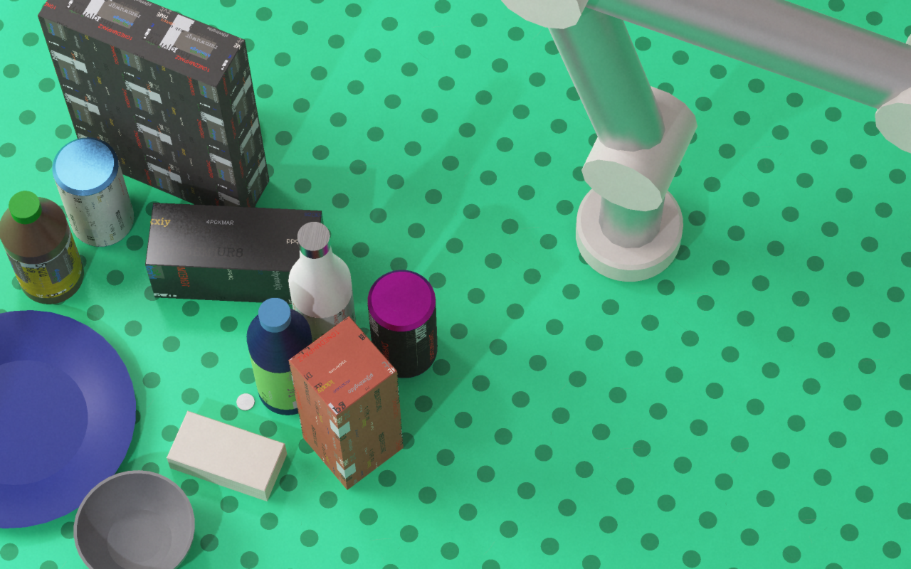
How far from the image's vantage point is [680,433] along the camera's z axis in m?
2.260

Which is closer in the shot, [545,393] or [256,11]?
[545,393]

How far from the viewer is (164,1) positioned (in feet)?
8.148

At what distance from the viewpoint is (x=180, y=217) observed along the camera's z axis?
2.281m

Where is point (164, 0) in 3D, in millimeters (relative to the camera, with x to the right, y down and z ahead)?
(-319, -311, 2484)

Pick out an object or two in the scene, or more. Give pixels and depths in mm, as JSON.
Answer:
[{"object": "box", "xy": [223, 251], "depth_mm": 2264}, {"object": "bottle", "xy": [320, 282], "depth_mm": 2146}]

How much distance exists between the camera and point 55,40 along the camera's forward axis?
2.178m

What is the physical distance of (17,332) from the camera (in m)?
2.300

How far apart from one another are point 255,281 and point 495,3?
438 millimetres

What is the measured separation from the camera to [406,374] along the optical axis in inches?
89.56

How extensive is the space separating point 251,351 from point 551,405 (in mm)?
315

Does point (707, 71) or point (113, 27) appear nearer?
point (113, 27)

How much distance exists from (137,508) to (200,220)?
0.295 metres

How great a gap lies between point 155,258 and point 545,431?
425 mm

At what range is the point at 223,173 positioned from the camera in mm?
2272

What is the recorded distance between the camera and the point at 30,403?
7.464 ft

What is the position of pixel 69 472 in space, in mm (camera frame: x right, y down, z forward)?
(-381, 186, 2239)

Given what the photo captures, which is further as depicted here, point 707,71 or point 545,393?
point 707,71
